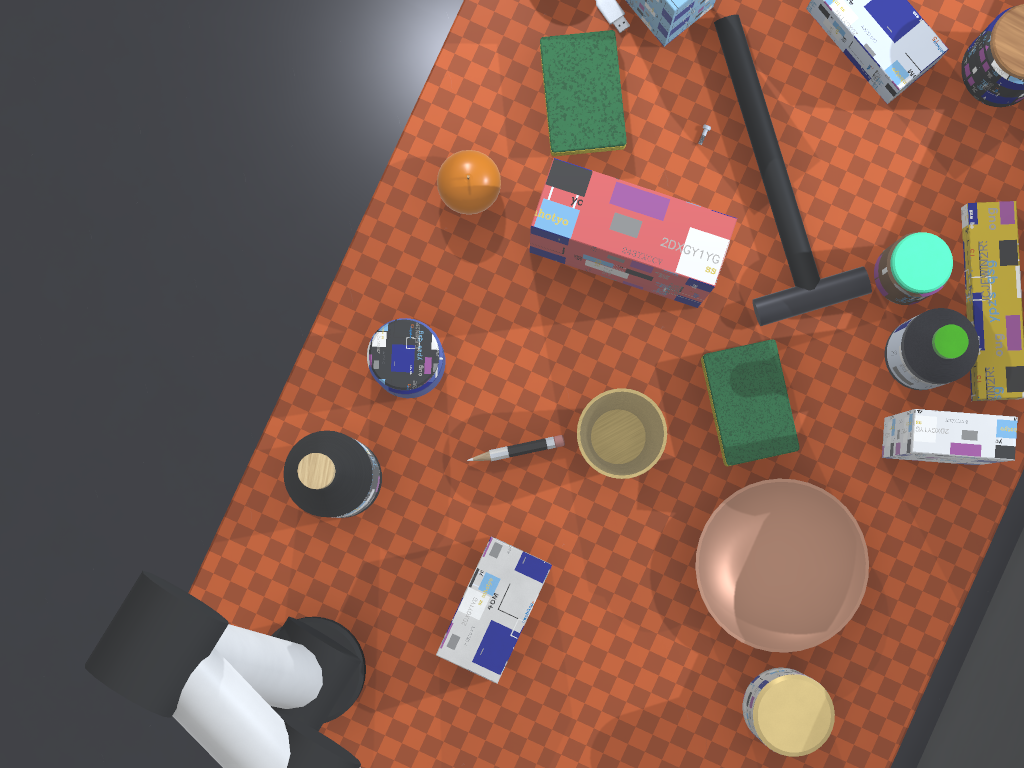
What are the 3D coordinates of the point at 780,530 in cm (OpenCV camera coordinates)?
(25.5, 13.9, 229.0)

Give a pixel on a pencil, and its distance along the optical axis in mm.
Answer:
[521, 449], 2290 mm

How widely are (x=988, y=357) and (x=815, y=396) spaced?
16.6 centimetres

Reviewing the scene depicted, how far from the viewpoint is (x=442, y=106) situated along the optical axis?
2319 mm

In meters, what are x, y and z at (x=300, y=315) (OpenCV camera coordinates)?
(-0.281, -0.091, 3.209)

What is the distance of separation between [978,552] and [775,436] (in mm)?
227

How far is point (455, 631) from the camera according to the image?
7.245 ft

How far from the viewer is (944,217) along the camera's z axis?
231.1 cm

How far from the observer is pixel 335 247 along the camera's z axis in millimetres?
3214

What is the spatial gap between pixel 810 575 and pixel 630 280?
0.33 meters

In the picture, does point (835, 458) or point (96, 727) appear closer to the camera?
point (835, 458)

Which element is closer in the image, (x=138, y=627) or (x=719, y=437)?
(x=138, y=627)

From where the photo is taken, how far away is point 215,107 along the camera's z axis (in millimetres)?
3225

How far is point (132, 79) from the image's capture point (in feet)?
10.59

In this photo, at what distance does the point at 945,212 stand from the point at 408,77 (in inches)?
43.21

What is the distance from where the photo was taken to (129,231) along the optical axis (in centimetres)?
321.6

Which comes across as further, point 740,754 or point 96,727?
point 96,727

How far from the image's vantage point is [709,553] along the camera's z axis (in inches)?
89.58
